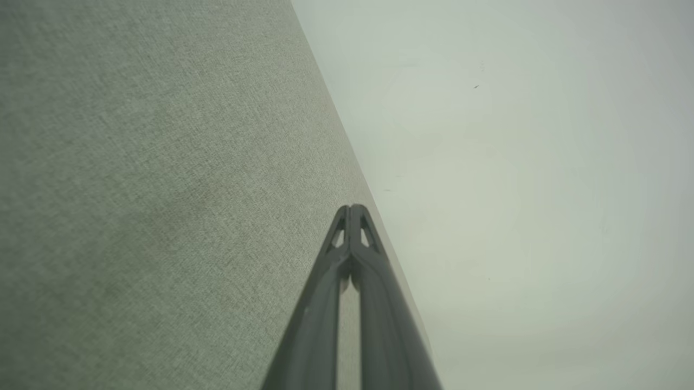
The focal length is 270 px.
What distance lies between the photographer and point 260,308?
0.601 ft

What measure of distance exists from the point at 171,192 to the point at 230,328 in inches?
3.54

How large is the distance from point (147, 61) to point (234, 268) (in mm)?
137

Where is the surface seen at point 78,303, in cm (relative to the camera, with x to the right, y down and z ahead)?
(-11.3, 4.1, 10.3)

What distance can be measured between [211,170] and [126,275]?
0.078 meters

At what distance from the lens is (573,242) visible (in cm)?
55.2

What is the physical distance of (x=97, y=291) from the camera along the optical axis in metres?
0.109

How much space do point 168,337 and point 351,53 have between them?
55.8 centimetres

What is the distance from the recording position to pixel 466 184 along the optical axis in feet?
1.730

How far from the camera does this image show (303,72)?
0.390 m

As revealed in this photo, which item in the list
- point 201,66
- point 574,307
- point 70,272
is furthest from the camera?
point 574,307

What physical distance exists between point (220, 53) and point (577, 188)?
25.16 inches

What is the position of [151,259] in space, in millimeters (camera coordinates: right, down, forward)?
(-101, 27, 130)

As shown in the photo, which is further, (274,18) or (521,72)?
(521,72)

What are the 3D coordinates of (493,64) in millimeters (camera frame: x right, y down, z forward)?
(275, -270, 488)

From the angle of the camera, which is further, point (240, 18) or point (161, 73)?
point (240, 18)

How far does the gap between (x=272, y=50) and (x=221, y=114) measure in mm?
172

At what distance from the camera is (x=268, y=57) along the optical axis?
11.67 inches

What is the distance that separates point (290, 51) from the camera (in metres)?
0.367

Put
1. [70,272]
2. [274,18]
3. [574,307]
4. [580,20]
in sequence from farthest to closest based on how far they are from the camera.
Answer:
[574,307], [580,20], [274,18], [70,272]

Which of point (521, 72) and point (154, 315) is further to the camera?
point (521, 72)

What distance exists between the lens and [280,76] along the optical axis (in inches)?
12.26

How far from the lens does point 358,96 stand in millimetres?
557
